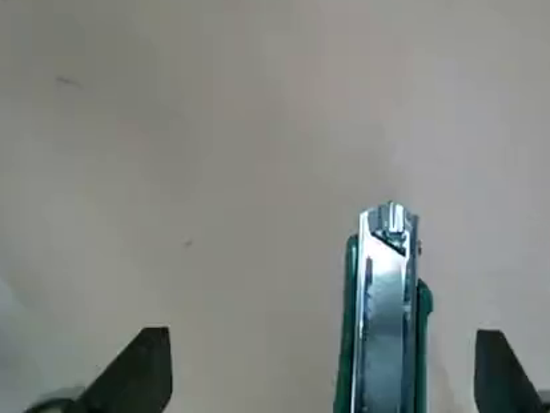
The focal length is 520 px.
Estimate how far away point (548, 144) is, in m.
0.52
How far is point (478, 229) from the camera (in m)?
0.56
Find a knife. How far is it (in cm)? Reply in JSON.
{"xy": [385, 321], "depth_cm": 18.7}
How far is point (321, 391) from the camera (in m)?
0.65
